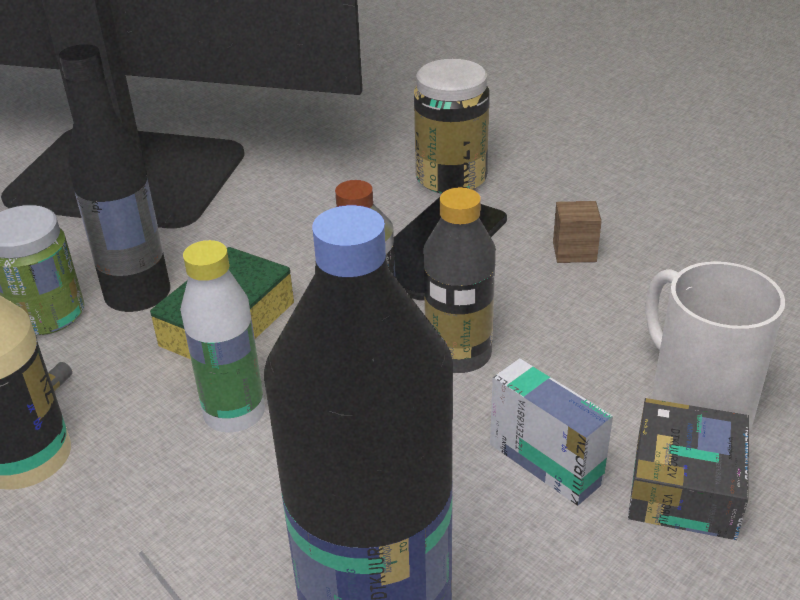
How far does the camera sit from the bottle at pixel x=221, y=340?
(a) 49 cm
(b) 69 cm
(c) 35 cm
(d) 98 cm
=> (b)
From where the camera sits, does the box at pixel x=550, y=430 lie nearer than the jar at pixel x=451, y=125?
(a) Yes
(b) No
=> (a)
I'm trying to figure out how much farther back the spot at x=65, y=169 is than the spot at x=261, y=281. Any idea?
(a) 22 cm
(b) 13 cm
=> (a)
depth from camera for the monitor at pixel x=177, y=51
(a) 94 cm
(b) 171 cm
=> (a)
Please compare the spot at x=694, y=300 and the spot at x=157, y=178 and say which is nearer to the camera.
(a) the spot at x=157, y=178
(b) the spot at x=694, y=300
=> (b)
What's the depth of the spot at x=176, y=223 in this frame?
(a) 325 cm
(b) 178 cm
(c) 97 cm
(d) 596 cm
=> (c)
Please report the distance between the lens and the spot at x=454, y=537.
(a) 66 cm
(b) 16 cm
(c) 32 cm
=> (a)
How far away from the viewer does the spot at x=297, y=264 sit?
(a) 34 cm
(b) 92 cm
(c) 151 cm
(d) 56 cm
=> (b)
